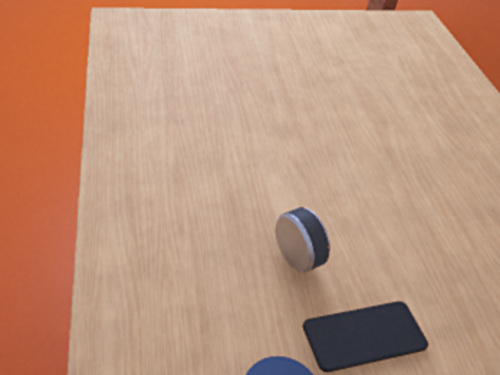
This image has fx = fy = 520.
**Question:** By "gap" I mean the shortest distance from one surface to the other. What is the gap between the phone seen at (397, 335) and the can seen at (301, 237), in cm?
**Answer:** 6

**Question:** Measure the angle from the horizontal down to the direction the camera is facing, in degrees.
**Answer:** 45

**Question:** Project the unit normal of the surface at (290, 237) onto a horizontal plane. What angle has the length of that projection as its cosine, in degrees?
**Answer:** 0

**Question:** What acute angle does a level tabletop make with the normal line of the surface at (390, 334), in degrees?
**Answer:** 90

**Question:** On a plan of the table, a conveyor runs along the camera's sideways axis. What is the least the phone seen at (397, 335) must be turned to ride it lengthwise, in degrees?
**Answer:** 17

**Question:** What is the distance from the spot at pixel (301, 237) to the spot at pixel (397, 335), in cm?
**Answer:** 17

